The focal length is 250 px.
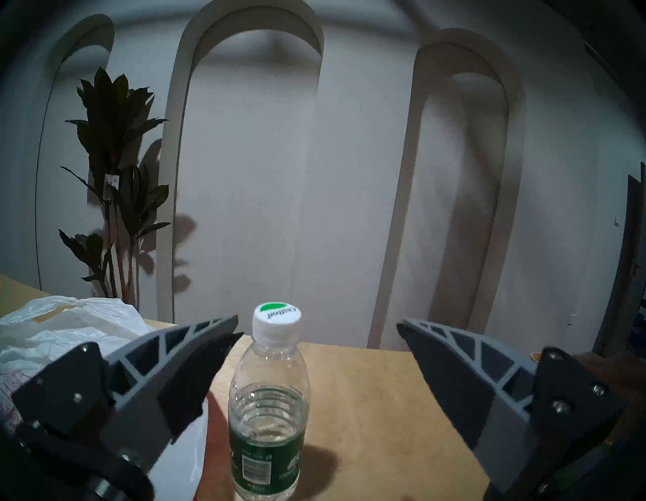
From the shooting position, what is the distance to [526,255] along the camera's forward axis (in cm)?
145.7

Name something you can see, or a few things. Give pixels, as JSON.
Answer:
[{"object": "small clear water bottle", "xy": [269, 402]}]

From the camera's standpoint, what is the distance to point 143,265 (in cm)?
133.5

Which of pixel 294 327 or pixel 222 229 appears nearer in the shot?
pixel 294 327

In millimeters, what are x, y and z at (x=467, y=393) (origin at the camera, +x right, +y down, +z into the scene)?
(43, 42, 64)

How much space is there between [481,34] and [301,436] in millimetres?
2071

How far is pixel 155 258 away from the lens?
134.5 centimetres

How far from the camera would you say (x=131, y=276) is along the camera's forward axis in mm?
1281

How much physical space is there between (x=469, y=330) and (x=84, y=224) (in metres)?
2.71

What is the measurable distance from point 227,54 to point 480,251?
2115 millimetres

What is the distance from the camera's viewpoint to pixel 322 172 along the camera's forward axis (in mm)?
1315

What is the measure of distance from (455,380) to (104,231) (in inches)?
70.85

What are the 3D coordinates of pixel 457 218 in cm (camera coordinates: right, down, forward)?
(93.4, -20.7, 159.9)

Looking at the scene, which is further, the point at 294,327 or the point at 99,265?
the point at 99,265

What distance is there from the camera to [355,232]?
1379 millimetres

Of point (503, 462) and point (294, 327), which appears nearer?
point (503, 462)

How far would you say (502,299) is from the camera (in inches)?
58.94

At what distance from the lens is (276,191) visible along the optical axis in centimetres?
149.2
